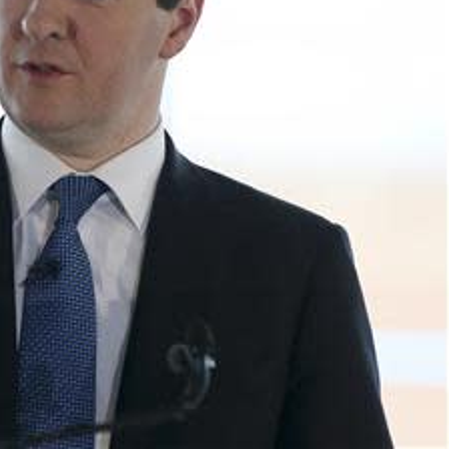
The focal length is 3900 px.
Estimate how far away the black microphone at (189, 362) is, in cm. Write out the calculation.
Opposite edges: (186, 328), (201, 405)
Physical size parallel to the image plane ≈ 6.5 cm
Size in the image = √((201 - 186)² + (405 - 328)²) = 78 px
Distance = focal length × physical size / size in the image = 3900 × 6.5 / 78 = 325.0 cm
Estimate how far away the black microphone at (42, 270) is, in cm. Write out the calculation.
Opposite edges: (27, 273), (60, 269)
Physical size parallel to the image plane ≈ 3.5 cm
Size in the image = √((60 - 27)² + (273 - 269)²) = 33 px
Distance = focal length × physical size / size in the image = 3900 × 3.5 / 33 = 413.6 cm
